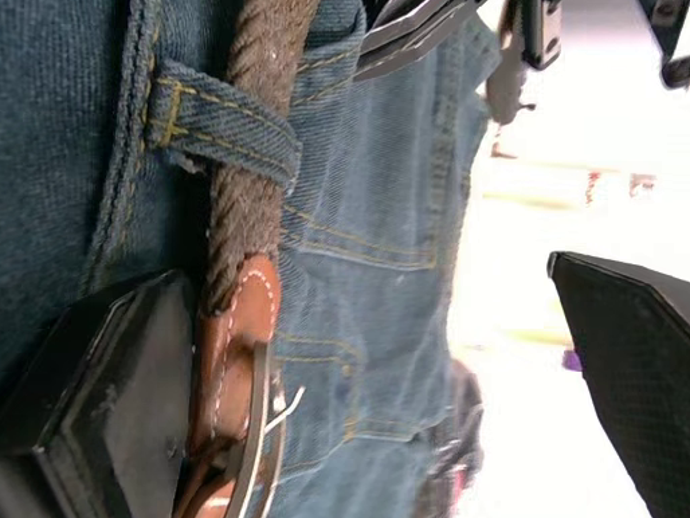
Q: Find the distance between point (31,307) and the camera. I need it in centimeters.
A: ~7.1 centimeters
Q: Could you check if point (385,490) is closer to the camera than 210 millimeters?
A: no
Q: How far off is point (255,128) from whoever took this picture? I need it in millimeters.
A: ~89 millimeters
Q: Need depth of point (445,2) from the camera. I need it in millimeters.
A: ~158 millimeters
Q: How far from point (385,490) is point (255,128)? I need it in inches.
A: ~9.1 inches
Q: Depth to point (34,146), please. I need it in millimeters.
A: ~69 millimeters
